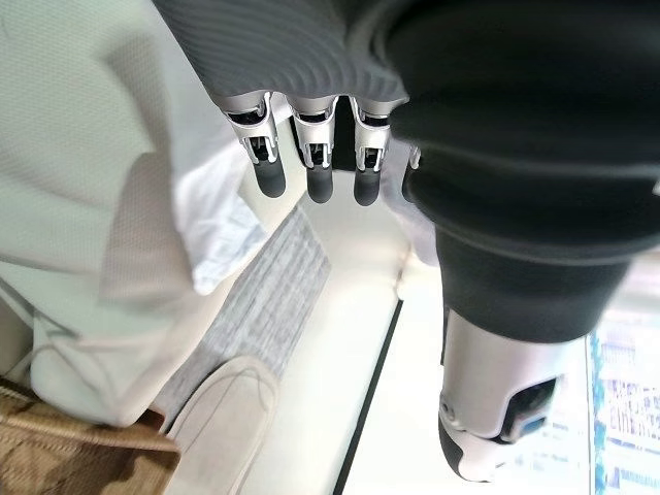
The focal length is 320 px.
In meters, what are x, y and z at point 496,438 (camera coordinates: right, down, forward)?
(0.033, 0.035, 0.066)

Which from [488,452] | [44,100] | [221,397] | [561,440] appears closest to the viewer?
[488,452]

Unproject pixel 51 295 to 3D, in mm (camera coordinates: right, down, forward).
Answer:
(-266, 28, 301)

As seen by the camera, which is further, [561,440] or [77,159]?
[561,440]

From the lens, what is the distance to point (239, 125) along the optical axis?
0.118 m

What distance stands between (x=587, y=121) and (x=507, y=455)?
0.063m

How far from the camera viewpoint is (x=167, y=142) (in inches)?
10.39

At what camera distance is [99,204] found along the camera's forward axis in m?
0.255

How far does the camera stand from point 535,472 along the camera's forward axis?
60.73 inches

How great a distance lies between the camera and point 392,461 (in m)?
1.728

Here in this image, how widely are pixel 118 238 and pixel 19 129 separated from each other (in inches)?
3.91

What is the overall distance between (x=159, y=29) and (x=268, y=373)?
3.380 feet

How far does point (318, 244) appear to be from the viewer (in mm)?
1268

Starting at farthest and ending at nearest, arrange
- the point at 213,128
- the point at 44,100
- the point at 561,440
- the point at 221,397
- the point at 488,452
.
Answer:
the point at 561,440
the point at 221,397
the point at 213,128
the point at 44,100
the point at 488,452

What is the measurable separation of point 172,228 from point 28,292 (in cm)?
14.3

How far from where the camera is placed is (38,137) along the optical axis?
21.1 cm

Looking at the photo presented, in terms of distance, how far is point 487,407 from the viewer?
6.3 cm

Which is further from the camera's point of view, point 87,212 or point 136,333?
point 136,333

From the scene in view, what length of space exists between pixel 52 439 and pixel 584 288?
0.657 metres

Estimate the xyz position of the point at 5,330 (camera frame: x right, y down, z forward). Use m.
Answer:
(-0.341, 0.068, 0.331)

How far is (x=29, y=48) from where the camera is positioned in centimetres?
19.1

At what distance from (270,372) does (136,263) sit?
886 mm
